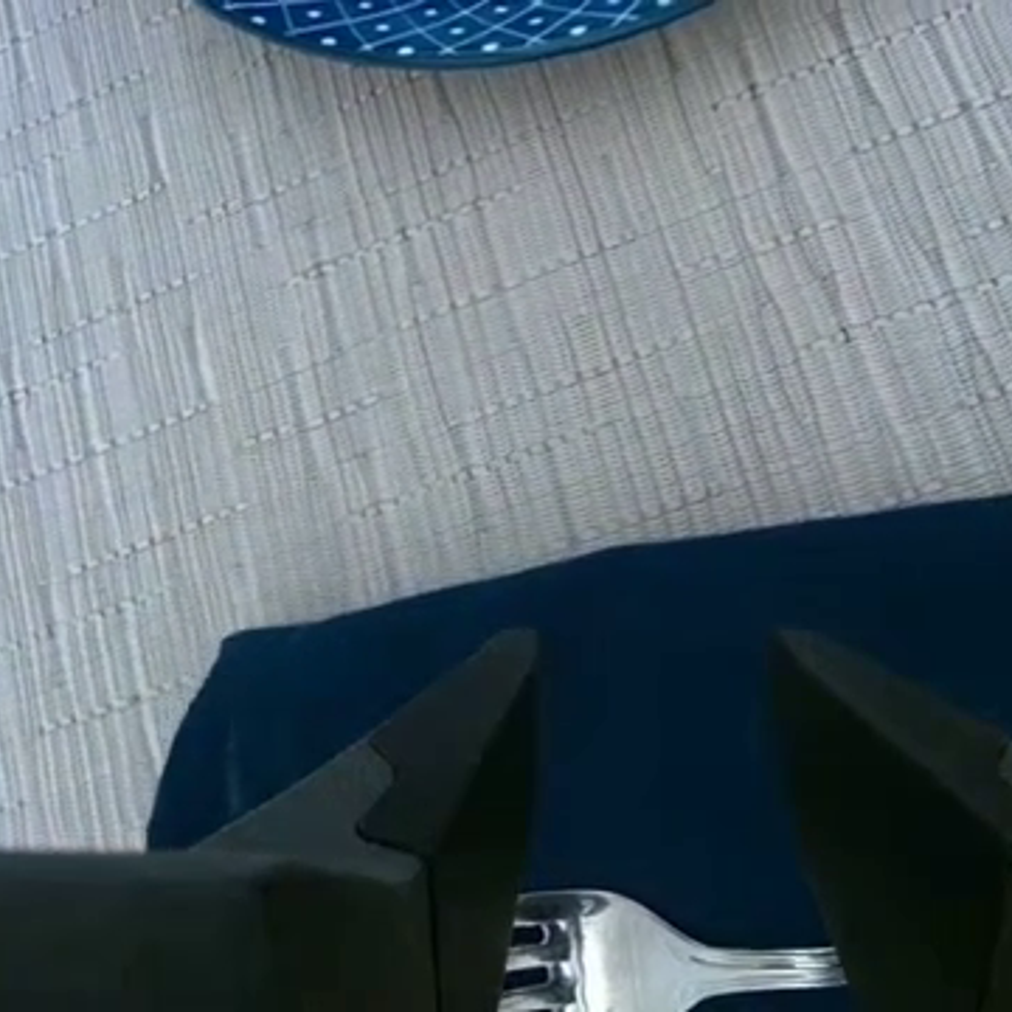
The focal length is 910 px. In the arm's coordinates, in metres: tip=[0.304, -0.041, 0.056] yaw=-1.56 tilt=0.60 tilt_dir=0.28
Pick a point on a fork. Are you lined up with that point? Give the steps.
Fork: at (600, 957)
Going straight down, the gripper lands at: (692, 690)
Offset right in the picture ≈ -0.018 m
Offset up in the picture ≈ -0.047 m
Picture right, in the arm's axes = (cos(yaw), sin(yaw)) = (cos(-1.56), sin(-1.56)) = (0.011, -1.000)
Picture up, in the arm's axes = (-sin(yaw), cos(yaw)) = (1.000, 0.011)
Move = offset right × picture right + offset up × picture up = -0.018 × (0.011, -1.000) + (-0.047) × (1.000, 0.011) = (-0.047, 0.017) m
Goal = tip + move = (0.304, -0.041) + (-0.047, 0.017) = (0.257, -0.024) m
Length of the move = √((-0.047)² + 0.017²) = 0.050 m
Lined up (within 0.02 m)? 0.050 ≥ 0.02, so no
